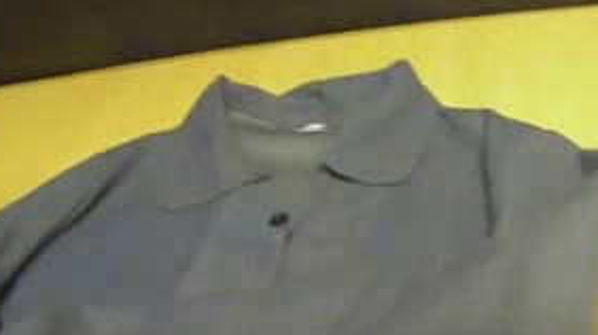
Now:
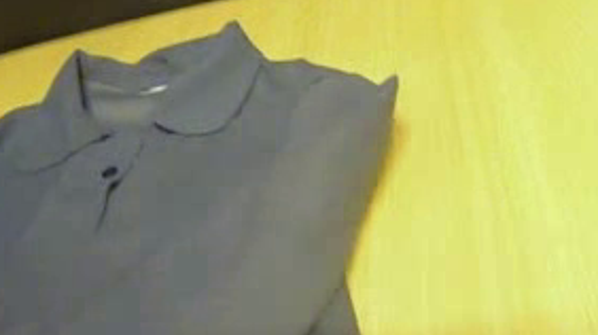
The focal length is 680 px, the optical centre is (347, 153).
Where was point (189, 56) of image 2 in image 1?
[351, 93]
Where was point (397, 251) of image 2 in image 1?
out of view
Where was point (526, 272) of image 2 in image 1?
out of view
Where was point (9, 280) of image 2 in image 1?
out of view
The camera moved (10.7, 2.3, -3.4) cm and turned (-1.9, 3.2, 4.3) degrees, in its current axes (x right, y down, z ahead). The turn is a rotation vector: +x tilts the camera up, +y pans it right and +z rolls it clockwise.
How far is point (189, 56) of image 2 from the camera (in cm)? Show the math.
In image 1: (351, 93)
Lens distortion: too large to triangulate
Depth ≈ 57.8 cm
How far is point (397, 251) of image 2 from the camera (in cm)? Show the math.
In image 1: out of view, so can't triangulate
Depth ≈ 35.5 cm
